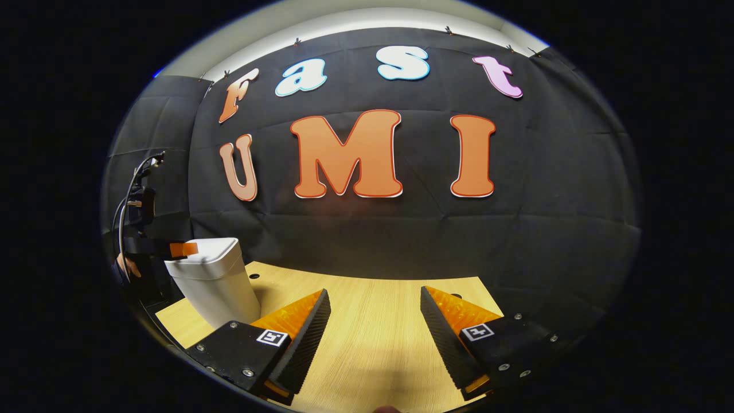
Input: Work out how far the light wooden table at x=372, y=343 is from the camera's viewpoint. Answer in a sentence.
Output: I'd say 35.2cm.
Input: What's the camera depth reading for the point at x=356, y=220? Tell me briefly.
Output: 60.1cm from the camera.
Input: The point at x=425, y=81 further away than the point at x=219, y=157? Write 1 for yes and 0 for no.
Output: 0
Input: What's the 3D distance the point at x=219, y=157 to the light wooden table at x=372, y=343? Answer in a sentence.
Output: It's about 101.0cm.
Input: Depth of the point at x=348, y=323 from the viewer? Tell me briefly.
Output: Somewhere near 43.6cm.
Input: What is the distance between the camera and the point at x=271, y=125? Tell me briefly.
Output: Around 55.6cm.
